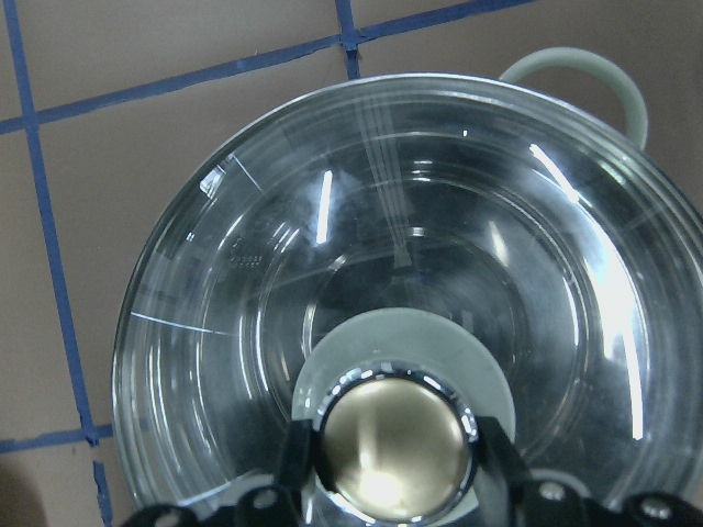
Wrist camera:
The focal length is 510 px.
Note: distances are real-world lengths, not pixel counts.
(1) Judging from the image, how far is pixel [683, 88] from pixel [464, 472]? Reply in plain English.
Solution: 12.0 inches
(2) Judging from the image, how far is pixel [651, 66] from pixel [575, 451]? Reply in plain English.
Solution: 9.7 inches
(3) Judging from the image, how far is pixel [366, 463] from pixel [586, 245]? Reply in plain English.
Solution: 5.9 inches
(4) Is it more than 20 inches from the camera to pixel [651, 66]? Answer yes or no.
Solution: No.
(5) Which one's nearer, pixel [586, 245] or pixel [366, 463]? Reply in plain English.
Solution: Should be pixel [366, 463].
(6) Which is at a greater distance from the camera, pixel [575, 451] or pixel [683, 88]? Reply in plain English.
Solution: I think pixel [683, 88].
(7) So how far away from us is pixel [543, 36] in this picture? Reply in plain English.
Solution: Close to 13.2 inches.
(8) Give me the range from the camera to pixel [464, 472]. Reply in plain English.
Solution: Estimated at 5.8 inches.
